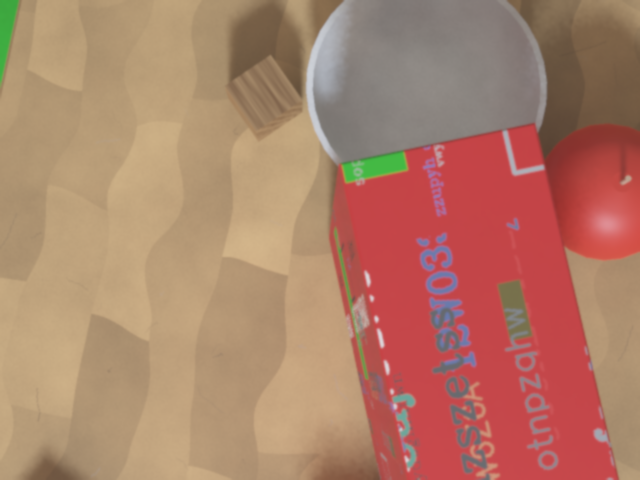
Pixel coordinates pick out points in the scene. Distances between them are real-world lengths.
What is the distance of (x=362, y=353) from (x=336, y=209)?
0.225 feet

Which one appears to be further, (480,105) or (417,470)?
(480,105)

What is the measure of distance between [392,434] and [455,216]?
3.03 inches

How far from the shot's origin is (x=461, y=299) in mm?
366

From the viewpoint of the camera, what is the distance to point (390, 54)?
1.939ft

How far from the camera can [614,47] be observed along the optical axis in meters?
0.60

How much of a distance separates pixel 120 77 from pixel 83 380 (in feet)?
0.50

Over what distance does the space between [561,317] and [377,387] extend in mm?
83

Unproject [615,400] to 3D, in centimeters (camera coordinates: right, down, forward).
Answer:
(14.5, 7.9, 57.7)

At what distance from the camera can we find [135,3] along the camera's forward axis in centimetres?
59.7

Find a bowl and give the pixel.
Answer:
(421, 74)

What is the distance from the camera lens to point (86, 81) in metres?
0.59

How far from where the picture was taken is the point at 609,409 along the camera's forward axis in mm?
577

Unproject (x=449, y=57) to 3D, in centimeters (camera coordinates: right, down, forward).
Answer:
(6.5, -9.2, 59.1)

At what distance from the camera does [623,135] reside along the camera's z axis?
0.54 m

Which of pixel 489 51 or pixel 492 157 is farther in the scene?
pixel 489 51

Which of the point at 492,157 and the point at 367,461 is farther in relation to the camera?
the point at 367,461

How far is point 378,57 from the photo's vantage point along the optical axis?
0.59 meters
